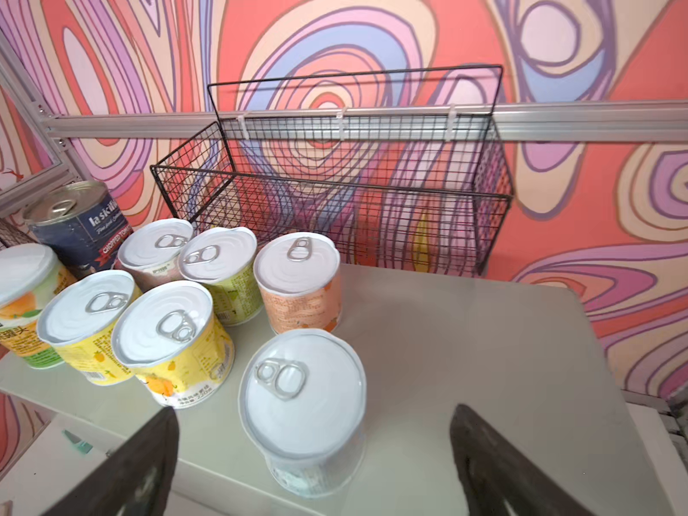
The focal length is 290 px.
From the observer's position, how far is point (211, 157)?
1.694ft

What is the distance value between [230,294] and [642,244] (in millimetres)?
535

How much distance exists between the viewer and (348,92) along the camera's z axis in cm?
40.6

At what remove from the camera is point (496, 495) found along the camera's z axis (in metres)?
0.080

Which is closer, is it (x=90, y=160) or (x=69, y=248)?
(x=69, y=248)

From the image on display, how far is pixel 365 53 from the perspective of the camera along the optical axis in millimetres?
375

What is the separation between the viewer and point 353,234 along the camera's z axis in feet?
1.801

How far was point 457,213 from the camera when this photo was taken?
18.80 inches

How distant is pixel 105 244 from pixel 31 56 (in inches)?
19.64

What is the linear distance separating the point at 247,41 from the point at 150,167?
225mm

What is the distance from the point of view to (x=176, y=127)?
44.3 centimetres

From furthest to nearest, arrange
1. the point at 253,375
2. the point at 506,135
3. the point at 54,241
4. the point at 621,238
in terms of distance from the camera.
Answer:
the point at 621,238 → the point at 506,135 → the point at 54,241 → the point at 253,375

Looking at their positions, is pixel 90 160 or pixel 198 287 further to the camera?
pixel 90 160

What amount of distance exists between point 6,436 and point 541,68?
1.081 meters

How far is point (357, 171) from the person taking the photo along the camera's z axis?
1.552 ft

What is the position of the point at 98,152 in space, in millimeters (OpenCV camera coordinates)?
(-532, -214, 564)

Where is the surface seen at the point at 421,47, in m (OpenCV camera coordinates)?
(0.090, -0.236, 0.360)

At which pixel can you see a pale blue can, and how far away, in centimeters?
(302, 402), 16.3 centimeters
